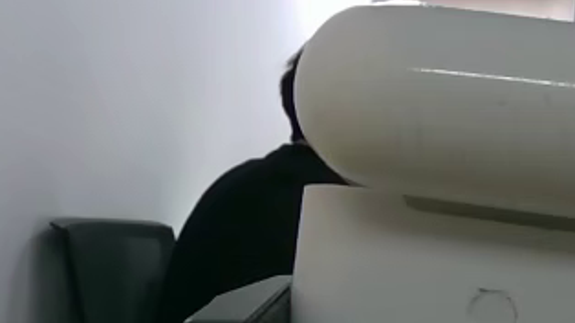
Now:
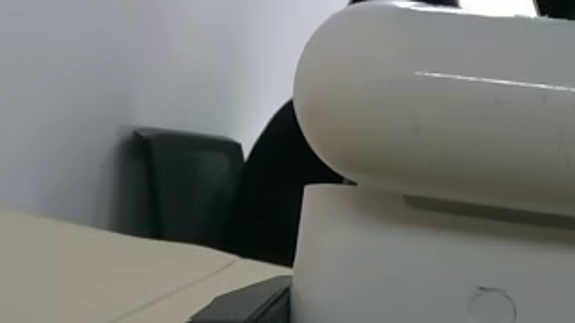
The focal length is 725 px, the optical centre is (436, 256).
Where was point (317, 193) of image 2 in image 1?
on the gripper
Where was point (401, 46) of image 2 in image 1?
moved
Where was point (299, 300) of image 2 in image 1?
on the gripper
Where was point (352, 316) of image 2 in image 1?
moved
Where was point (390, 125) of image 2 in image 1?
moved
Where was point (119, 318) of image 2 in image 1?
out of view
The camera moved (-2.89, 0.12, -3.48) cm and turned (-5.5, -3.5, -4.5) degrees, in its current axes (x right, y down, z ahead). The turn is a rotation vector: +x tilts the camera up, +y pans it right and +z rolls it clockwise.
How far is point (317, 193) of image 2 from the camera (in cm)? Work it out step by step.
Match in image 1: it moves with the camera, so can't triangulate
Estimated depth ~ 9.1 cm
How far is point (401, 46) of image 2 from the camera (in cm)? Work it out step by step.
Match in image 1: it moved, so can't triangulate
Estimated depth ~ 7.9 cm
